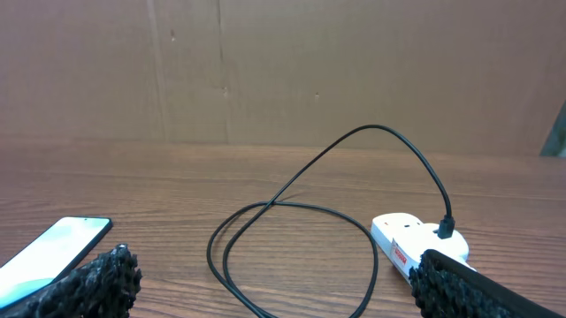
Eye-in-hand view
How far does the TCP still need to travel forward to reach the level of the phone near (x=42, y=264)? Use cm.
16.8 cm
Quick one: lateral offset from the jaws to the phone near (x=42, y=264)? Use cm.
left: 27.0 cm
